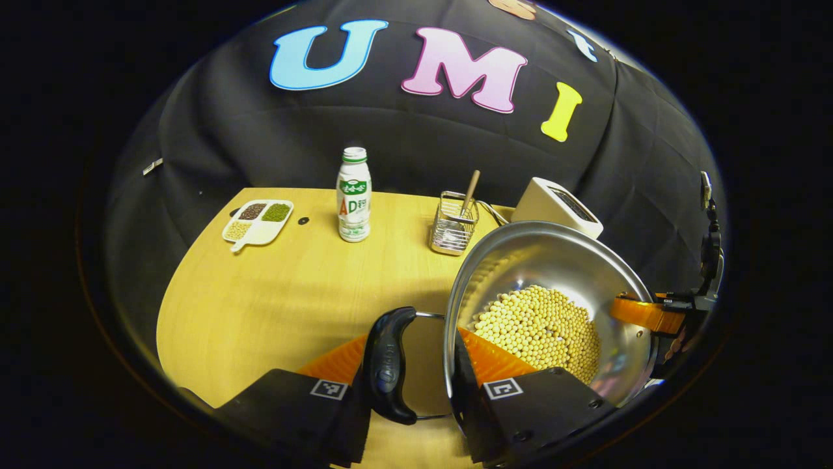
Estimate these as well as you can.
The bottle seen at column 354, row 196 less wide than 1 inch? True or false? False.
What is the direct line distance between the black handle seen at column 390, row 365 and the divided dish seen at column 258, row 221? 19 inches.
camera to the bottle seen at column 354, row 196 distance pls 14 inches.
